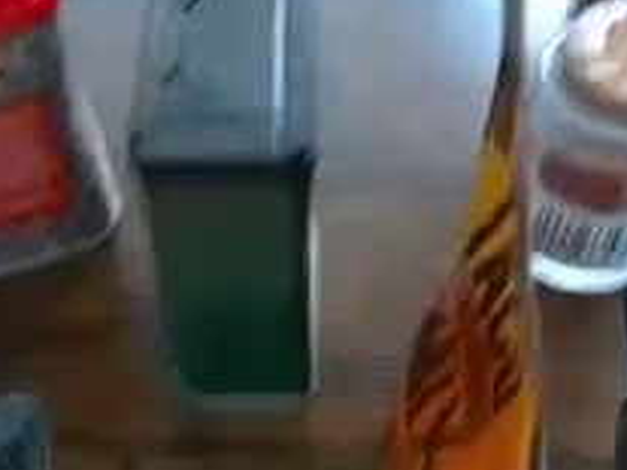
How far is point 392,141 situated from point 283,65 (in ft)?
0.33

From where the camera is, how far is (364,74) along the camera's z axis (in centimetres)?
28.5

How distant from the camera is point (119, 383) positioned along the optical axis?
22.1 centimetres

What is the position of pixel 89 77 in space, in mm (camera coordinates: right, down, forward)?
(-65, -45, 282)

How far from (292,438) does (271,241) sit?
0.06m

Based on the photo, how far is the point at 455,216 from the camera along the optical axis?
25.3 cm

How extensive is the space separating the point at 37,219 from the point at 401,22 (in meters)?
0.13

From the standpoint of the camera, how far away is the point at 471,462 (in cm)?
17.4

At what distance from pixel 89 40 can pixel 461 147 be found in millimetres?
115

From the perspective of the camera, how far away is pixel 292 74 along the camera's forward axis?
0.17 metres

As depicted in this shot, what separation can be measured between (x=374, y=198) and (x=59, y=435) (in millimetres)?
99

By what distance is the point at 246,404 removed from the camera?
0.22 meters

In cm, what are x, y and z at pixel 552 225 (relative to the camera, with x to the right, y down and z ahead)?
(5.5, -0.2, 23.3)

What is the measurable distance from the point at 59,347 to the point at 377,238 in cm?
8.3

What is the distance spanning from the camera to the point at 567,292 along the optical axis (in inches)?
9.57

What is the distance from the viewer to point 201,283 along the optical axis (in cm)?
18.6

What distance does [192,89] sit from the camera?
0.17 m

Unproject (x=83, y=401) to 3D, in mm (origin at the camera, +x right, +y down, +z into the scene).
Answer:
(-52, 38, 217)
